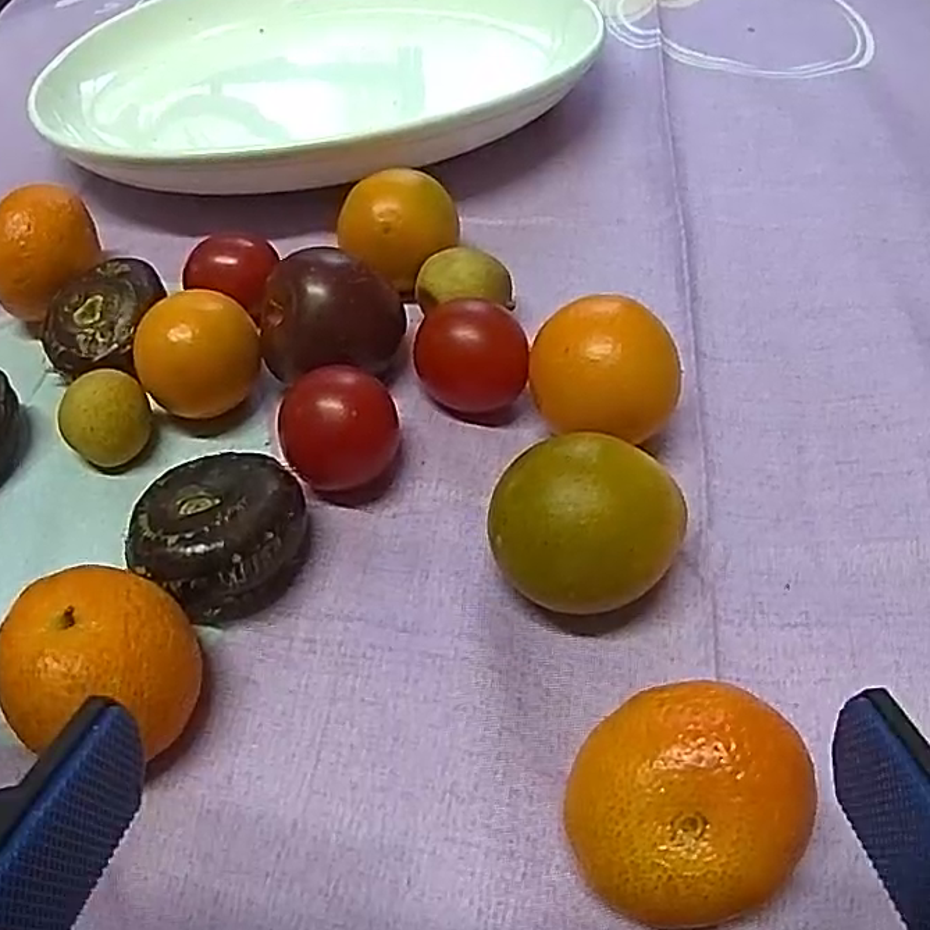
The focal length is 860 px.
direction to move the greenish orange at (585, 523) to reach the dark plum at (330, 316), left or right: left
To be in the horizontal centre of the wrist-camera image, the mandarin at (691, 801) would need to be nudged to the left.
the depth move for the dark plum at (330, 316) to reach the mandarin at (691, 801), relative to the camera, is closer
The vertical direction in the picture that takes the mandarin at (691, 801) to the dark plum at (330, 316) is up.
